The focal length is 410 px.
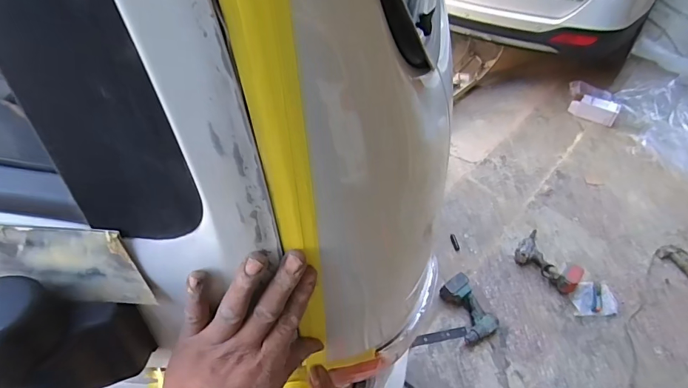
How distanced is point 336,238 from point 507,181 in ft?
6.369

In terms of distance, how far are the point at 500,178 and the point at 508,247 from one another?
45.0 centimetres

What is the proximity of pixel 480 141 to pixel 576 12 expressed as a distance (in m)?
0.886

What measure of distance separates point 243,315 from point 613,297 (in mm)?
1812

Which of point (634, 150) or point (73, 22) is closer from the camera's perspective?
point (73, 22)

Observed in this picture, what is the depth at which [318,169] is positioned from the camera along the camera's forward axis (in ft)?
1.082

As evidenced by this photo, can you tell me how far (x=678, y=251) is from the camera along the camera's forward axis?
72.21 inches

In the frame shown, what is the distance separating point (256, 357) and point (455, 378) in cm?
130.5

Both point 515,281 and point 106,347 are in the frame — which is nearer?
point 106,347

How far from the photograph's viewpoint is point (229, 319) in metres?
0.320

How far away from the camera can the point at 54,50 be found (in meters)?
0.208

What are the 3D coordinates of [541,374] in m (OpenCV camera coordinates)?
(0.702, 0.639, 1.467)

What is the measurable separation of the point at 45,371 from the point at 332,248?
23.9cm

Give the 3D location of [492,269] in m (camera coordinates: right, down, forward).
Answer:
(0.627, 0.321, 1.750)

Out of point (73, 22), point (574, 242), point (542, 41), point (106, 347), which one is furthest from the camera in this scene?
point (542, 41)

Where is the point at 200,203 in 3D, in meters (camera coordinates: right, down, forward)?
(-0.096, 0.007, 0.277)

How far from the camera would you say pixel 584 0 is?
2247mm

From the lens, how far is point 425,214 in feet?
1.587

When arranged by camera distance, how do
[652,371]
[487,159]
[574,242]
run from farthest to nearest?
[487,159]
[574,242]
[652,371]

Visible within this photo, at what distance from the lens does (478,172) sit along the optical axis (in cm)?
216.0

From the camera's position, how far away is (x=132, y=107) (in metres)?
0.229

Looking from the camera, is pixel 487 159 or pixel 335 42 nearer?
pixel 335 42

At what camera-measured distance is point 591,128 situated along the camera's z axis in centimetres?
241.1
